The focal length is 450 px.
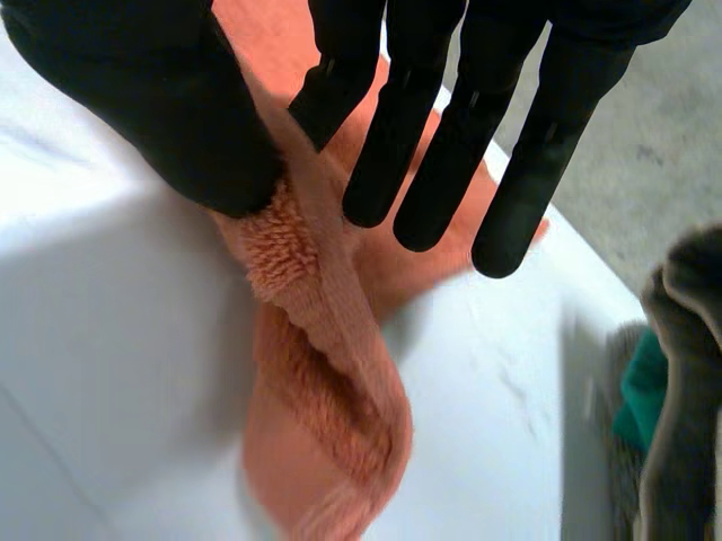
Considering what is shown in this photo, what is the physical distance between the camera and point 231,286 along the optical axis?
0.139 meters

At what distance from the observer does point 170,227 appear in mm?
137

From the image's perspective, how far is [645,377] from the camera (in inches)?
8.59

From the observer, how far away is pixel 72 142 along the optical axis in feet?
0.433

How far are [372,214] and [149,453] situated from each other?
8.9cm

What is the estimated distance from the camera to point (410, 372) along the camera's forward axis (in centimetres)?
17.8

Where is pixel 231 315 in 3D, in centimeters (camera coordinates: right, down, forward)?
(-3.8, 1.5, 13.5)

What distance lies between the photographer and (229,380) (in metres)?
0.125

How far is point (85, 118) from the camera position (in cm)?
13.8

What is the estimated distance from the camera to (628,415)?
224 millimetres

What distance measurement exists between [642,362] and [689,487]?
0.092 meters

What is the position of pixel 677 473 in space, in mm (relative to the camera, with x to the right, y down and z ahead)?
(111, 72, 153)

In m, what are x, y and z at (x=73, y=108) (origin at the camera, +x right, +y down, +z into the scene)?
(-0.089, -0.050, 0.138)

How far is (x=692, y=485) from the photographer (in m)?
0.150
